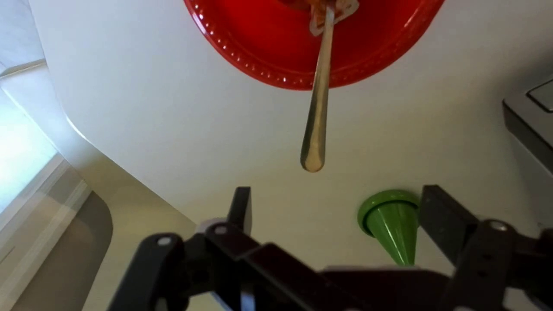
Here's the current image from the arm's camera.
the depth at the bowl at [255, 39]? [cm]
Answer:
19.3
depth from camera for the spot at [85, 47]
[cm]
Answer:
23.7
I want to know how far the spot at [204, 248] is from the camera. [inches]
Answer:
4.4
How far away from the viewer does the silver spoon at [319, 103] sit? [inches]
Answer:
7.3
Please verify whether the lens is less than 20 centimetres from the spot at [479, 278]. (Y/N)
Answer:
Y
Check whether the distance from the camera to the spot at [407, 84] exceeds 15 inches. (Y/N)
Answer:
N
